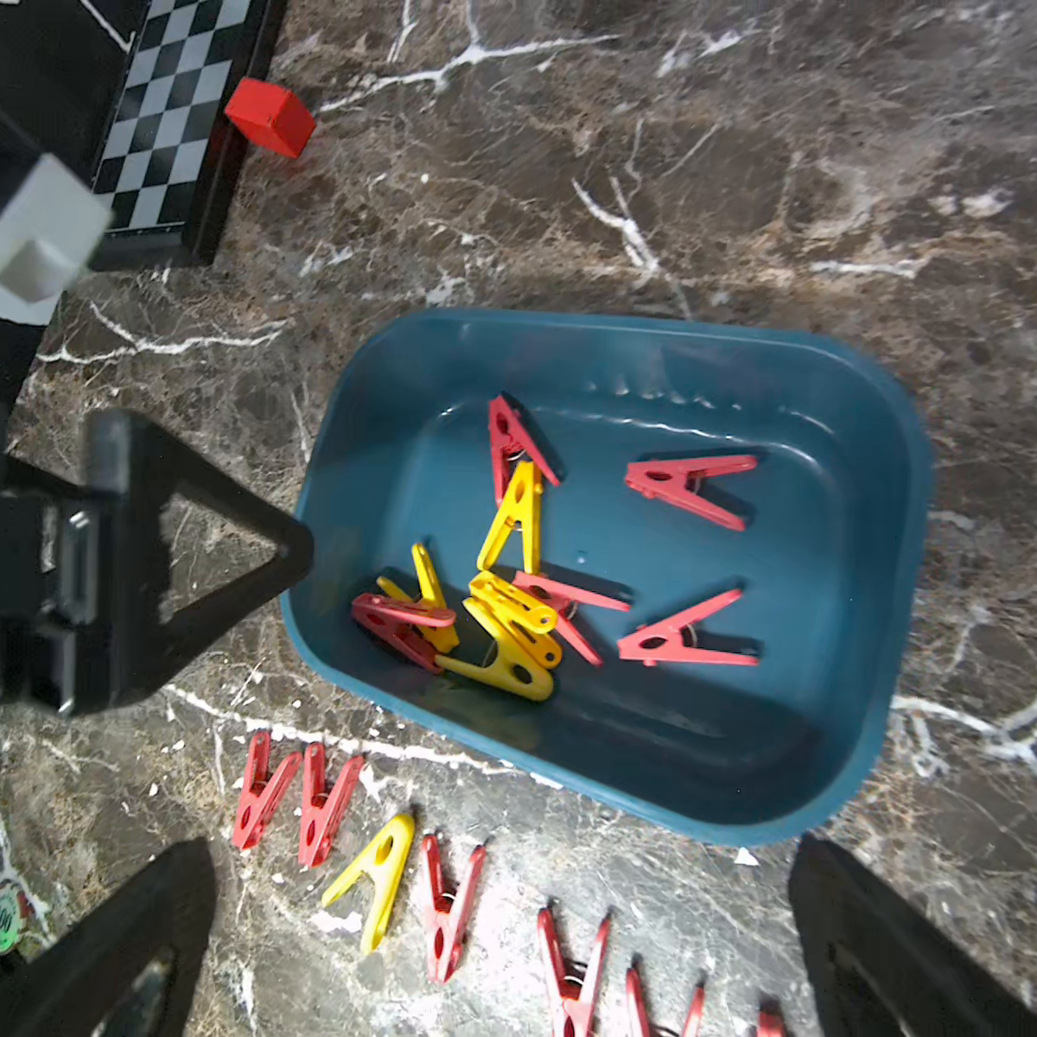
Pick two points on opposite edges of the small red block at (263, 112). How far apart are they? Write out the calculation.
Real size ≈ 6.2 cm
Edges: (232, 97), (310, 136)
Size in the image = √((310 - 232)² + (136 - 97)²) = 87 px
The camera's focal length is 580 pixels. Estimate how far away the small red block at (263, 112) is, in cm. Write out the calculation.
Distance = focal length · real size / size in the image = 580 · 6.2 / 87 = 41.3 cm
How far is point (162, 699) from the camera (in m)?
0.38
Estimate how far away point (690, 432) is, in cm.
27.6
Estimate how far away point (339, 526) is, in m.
0.29
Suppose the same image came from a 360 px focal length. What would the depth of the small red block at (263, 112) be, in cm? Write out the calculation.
Distance = focal length · real size / size in the image = 360 · 6.2 / 87 = 25.7 cm
